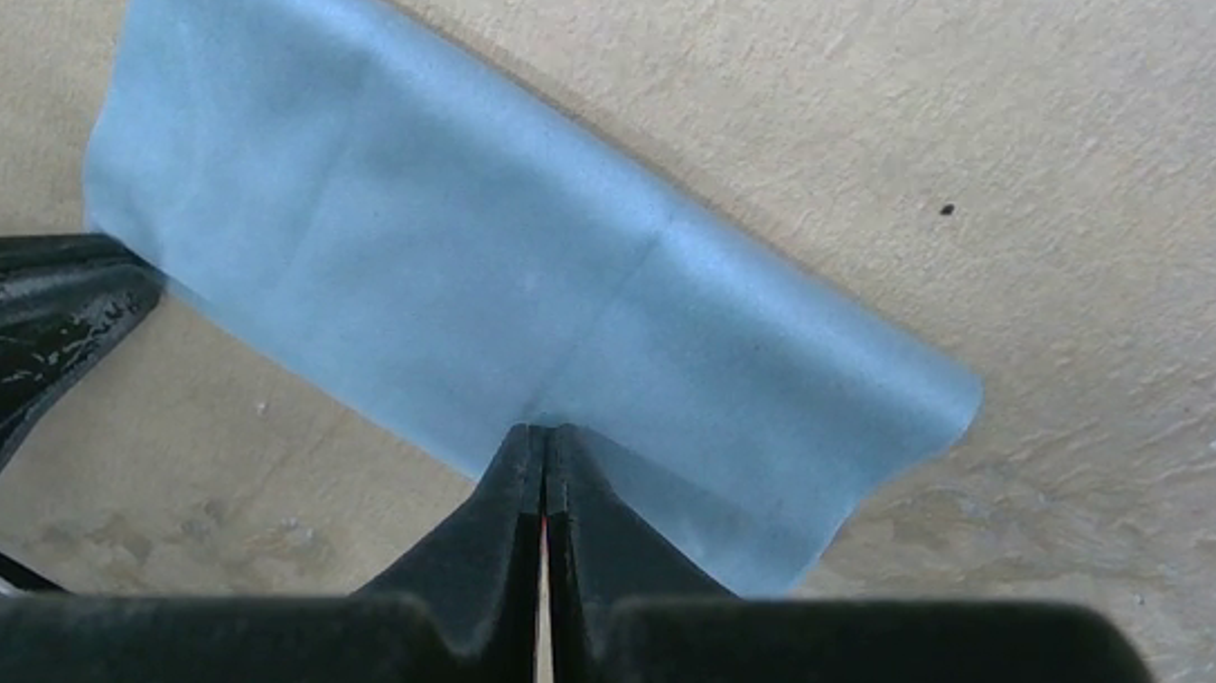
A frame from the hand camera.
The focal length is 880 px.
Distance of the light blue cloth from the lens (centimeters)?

approximately 14.0cm

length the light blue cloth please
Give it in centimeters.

approximately 14.0cm

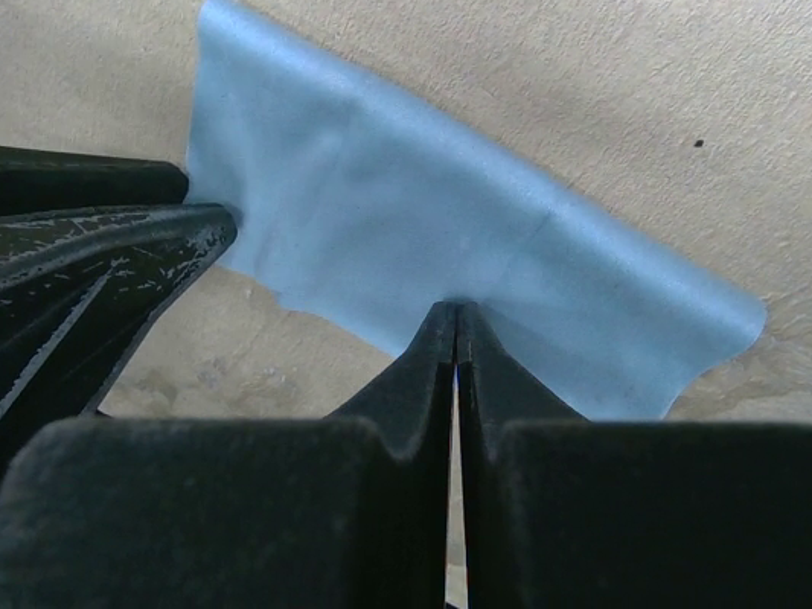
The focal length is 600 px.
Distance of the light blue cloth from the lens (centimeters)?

approximately 14.5cm

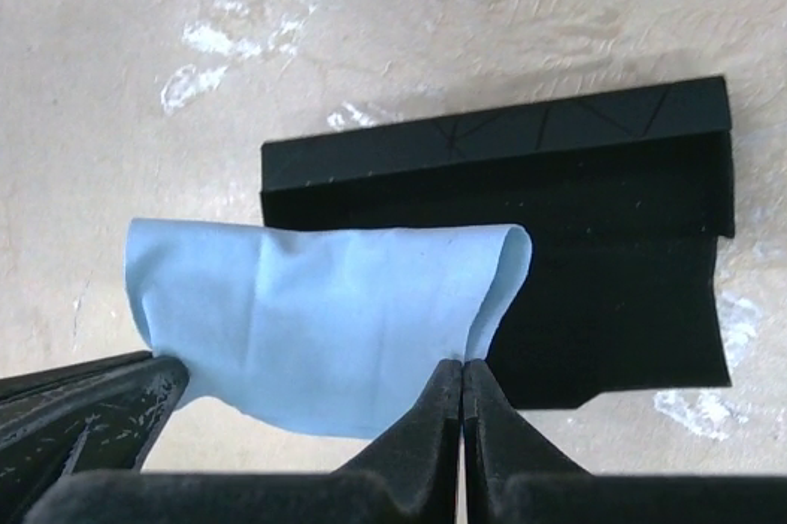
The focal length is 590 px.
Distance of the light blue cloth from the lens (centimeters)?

approximately 17.1cm

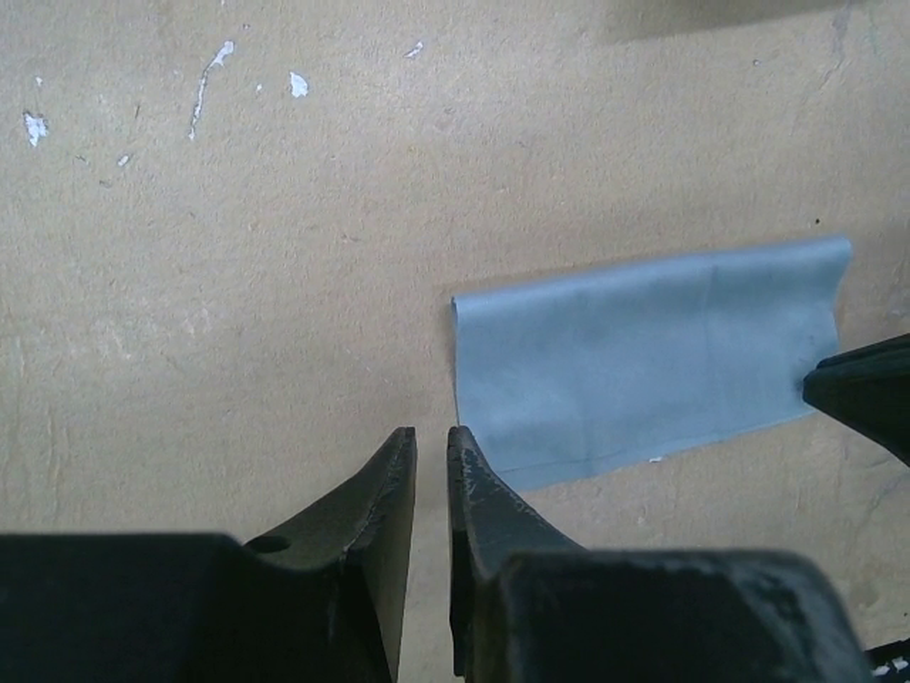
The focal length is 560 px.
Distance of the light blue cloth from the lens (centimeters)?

approximately 18.4cm

